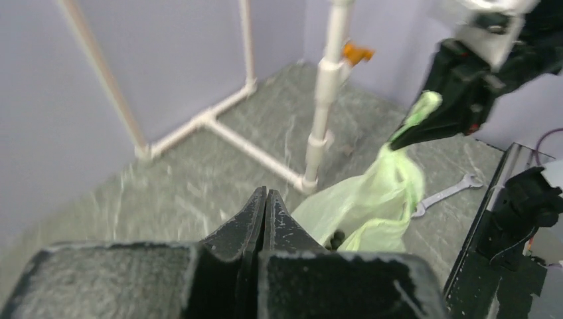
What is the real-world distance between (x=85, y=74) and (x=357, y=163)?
61.0cm

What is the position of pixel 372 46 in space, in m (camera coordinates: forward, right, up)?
(0.868, 0.278, 0.348)

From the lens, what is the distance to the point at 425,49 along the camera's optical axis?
30.44 inches

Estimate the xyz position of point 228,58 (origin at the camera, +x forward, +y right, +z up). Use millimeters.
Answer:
(785, -143, 283)

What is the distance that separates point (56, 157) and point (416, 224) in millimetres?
748

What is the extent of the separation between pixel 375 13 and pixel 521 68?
60.9cm

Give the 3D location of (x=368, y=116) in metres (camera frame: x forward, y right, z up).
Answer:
(0.836, 0.255, 0.130)

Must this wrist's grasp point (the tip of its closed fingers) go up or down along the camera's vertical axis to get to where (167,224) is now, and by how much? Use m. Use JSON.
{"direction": "down", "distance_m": 0.115}

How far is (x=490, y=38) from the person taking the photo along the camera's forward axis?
9.84 inches

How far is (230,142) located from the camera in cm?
76.2

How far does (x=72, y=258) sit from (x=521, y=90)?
0.91 metres

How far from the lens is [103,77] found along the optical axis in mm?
532

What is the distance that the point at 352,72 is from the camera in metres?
0.97

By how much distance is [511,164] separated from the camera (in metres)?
0.71

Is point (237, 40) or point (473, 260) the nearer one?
point (473, 260)

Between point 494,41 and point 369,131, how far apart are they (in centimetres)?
54.6

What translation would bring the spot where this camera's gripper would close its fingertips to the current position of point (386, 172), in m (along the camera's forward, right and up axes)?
(0.204, 0.137, 0.004)

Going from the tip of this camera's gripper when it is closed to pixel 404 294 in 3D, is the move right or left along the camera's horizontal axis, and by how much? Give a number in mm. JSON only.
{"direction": "right", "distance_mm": 19}

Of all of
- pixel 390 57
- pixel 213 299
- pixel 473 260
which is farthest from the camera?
pixel 390 57

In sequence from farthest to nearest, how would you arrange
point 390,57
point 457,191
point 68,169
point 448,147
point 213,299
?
point 390,57
point 448,147
point 457,191
point 68,169
point 213,299

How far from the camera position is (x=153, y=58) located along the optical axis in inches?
24.32

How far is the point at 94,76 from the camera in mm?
539

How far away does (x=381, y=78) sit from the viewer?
2.983ft

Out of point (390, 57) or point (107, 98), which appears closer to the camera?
point (107, 98)

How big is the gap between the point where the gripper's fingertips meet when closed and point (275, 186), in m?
0.52

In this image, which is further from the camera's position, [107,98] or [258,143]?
[258,143]

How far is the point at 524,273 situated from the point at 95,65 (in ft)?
2.88
